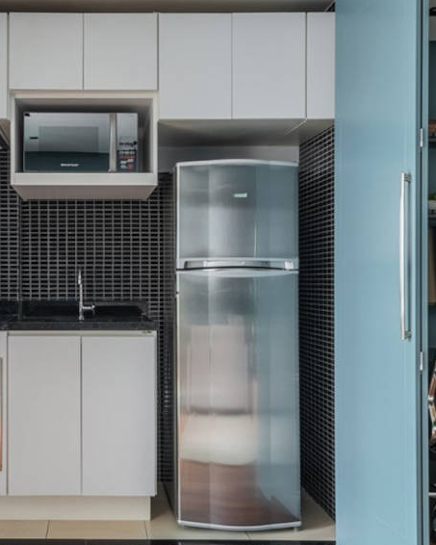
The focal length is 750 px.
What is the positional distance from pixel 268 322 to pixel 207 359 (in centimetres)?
33

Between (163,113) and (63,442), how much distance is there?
162 centimetres

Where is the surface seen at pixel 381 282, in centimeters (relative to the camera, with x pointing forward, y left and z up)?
(307, -64, -4)

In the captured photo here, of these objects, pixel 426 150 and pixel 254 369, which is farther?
pixel 254 369

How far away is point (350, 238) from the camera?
3.38 metres

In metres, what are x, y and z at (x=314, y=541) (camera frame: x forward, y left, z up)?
(3.53, -0.43, -1.23)

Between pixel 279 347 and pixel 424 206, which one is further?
pixel 279 347

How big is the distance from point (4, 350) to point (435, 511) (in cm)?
223

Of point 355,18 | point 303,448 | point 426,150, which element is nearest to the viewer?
point 426,150

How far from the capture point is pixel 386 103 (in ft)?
9.93

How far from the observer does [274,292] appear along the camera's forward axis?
140 inches

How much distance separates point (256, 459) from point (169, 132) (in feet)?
5.50

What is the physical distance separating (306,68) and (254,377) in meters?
1.47

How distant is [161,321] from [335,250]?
116 centimetres

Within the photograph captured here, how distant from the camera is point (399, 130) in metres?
2.91

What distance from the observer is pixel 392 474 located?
9.78ft

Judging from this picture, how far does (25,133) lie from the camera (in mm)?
3534

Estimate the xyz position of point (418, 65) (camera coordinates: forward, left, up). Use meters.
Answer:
(2.80, -0.72, 0.75)

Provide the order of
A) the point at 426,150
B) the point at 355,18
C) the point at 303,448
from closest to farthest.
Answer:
1. the point at 426,150
2. the point at 355,18
3. the point at 303,448

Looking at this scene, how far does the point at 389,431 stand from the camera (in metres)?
3.01

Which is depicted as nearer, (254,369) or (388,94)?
(388,94)

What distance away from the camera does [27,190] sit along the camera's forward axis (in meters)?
3.71

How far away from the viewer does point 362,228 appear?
3.25 meters
